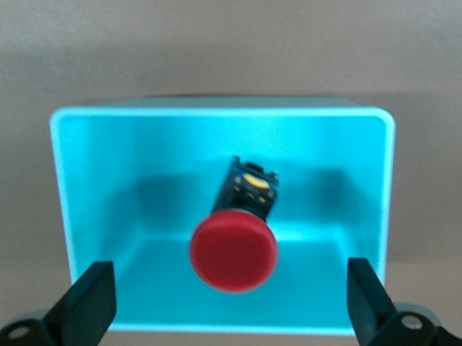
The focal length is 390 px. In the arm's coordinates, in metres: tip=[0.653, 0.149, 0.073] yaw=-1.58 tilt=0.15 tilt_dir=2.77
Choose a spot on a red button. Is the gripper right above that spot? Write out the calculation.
Red button: pixel (233, 248)
Spot straight below the gripper: (234, 264)
Offset right in the picture ≈ 0.000 m
Offset up in the picture ≈ 0.008 m
Picture right, in the arm's axes = (cos(yaw), sin(yaw)) = (cos(-1.58), sin(-1.58)) = (-0.009, -1.000)
Picture up, in the arm's axes = (-sin(yaw), cos(yaw)) = (1.000, -0.009)
Move = offset right × picture right + offset up × picture up = 0.000 × (-0.009, -1.000) + 0.008 × (1.000, -0.009) = (0.008, 0.000) m
Goal = tip + move = (0.653, 0.149) + (0.008, 0.000) = (0.661, 0.149) m
Distance to move = √(0.008² + 0.000²) = 0.008 m
Lined up (within 0.02 m)? 0.008 < 0.02, so yes
